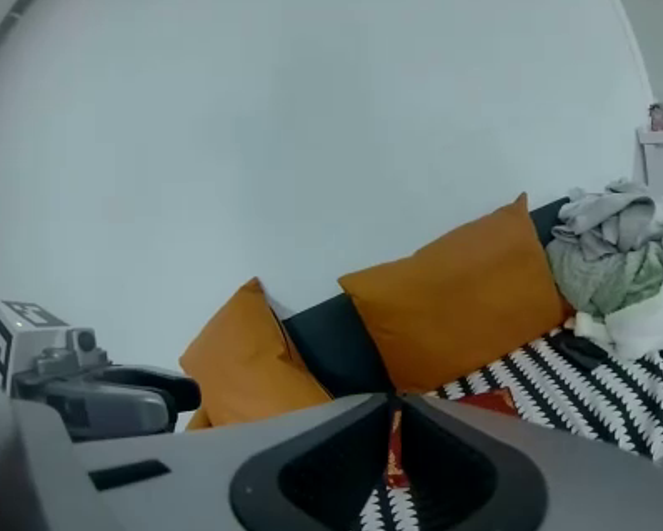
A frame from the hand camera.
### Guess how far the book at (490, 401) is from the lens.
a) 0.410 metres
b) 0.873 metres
a)

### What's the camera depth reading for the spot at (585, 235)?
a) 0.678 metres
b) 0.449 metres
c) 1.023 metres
b)

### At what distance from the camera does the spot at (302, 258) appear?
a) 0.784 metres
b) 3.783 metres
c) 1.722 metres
a)

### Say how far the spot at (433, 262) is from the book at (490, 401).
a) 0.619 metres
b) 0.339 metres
b)

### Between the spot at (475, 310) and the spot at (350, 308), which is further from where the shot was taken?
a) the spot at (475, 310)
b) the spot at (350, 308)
b)

